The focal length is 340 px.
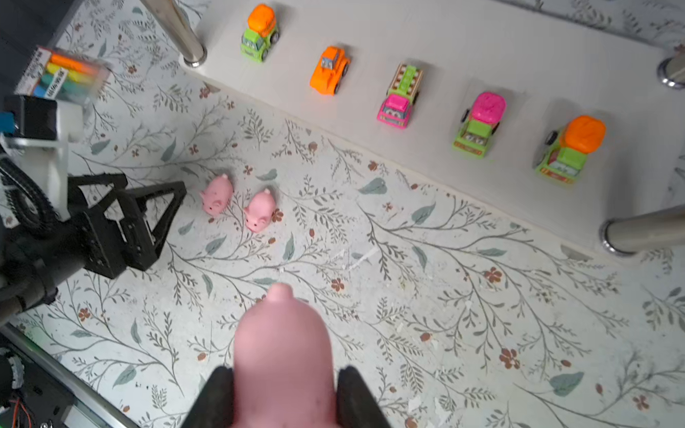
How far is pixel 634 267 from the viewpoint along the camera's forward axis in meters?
0.395

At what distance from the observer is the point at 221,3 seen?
39.7cm

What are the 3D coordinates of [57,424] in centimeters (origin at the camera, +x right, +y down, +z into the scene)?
(-33.2, 23.0, 36.7)

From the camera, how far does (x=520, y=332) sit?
387 mm

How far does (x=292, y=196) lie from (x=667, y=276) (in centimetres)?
38.1

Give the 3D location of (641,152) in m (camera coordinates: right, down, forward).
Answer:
(0.260, -0.053, 0.349)

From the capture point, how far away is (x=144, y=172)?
427 mm

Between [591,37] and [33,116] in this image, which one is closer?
[33,116]

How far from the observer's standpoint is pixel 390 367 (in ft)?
1.255

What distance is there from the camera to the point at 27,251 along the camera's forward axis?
22.4 centimetres

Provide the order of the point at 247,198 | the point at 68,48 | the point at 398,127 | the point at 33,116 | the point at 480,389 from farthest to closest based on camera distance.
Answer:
the point at 68,48 > the point at 247,198 > the point at 480,389 > the point at 398,127 > the point at 33,116

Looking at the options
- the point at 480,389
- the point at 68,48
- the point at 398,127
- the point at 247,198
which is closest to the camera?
the point at 398,127

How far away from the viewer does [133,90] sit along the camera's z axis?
45.2 centimetres

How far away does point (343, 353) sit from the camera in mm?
386

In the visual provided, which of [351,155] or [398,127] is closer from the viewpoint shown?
[398,127]

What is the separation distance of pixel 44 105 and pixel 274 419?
0.282 meters

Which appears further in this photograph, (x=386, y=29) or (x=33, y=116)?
(x=386, y=29)

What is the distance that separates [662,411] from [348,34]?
0.450m

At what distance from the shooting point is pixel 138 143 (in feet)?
1.430

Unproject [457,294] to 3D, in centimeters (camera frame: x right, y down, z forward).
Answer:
(11.7, 7.8, 39.4)

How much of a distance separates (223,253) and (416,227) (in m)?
0.229

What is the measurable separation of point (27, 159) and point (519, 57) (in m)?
0.453

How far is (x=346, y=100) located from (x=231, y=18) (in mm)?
180
